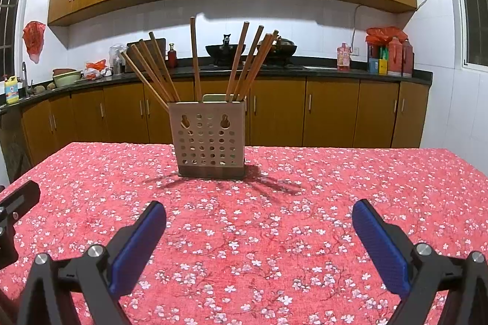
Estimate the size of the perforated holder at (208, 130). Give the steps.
Actual size ≈ 15.6 cm
Opposite edges: (206, 95), (206, 177)
Apparent size = 177 − 95 = 82 px
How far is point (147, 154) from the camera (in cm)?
49.2
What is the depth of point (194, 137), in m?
0.382
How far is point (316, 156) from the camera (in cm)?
50.9
